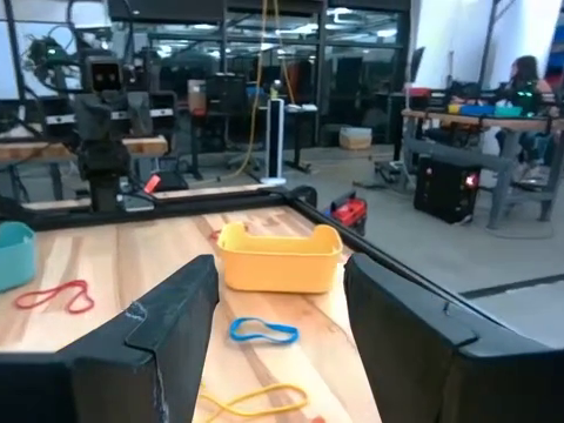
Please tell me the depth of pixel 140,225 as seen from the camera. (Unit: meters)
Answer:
0.691 meters
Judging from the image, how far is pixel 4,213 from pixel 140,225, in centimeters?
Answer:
22.7 centimeters
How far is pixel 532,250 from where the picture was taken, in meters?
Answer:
2.897 meters
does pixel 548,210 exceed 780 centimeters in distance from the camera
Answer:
no
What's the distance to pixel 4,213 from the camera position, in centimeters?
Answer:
61.4 centimeters
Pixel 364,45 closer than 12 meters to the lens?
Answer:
yes
